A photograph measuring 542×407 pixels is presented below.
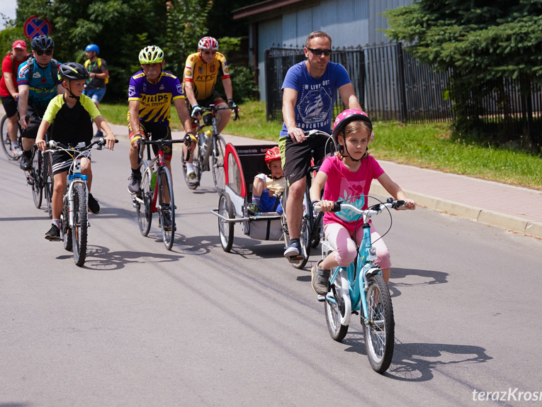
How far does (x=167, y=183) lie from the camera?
15.2m

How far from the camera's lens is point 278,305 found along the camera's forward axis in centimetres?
1162

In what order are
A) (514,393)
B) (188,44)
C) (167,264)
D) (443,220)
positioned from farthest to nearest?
(188,44)
(443,220)
(167,264)
(514,393)

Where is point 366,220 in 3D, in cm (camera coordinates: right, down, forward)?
(60, 10, 916)

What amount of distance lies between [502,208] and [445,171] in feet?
18.7

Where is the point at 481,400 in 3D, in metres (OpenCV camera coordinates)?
(1.17, 1.09, 8.05)

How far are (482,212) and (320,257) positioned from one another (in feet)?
12.1

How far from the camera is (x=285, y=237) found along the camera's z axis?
531 inches

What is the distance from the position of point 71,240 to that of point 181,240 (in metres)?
1.68

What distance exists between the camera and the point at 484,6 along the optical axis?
86.3 feet

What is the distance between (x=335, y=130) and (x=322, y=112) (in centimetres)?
393

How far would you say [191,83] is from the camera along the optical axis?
2159 centimetres

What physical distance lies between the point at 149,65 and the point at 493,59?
1050cm

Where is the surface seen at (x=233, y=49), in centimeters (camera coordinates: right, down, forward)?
(-150, -612, 5808)

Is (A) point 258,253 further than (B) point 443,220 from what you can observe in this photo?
No

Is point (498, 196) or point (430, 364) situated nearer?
point (430, 364)

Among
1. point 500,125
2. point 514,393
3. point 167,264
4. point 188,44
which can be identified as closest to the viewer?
point 514,393

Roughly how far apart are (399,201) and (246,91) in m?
46.1

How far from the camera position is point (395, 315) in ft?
36.6

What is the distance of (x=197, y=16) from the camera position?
53713 mm

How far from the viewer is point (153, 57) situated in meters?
15.6

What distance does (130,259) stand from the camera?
1461 centimetres

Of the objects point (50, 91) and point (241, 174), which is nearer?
point (241, 174)
